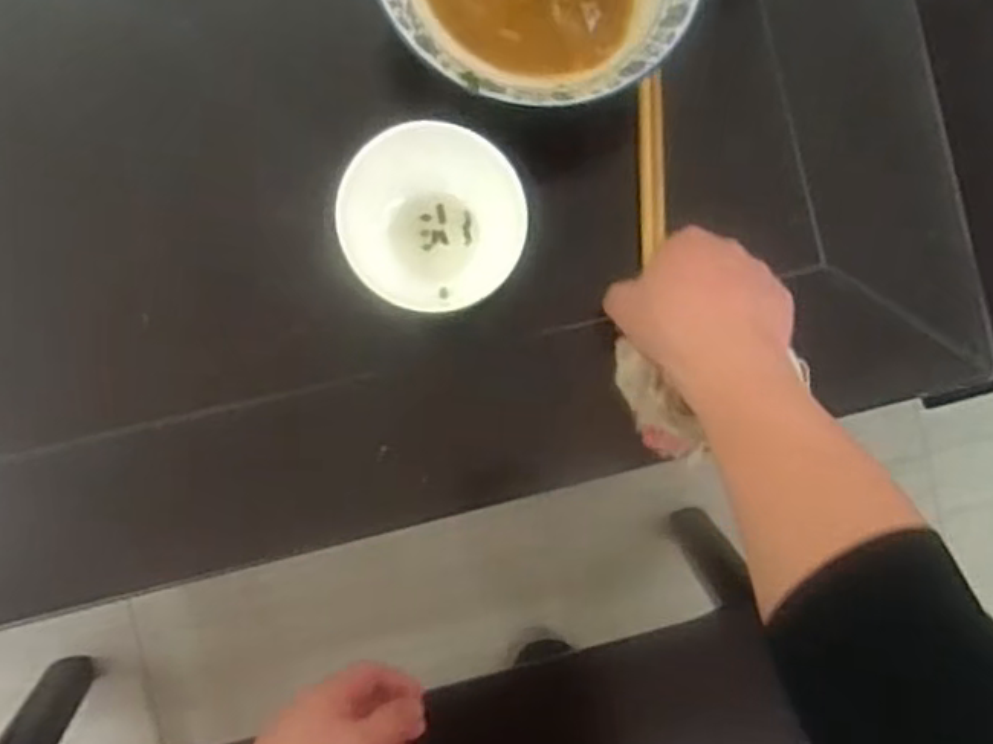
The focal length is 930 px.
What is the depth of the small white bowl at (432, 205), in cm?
56.9
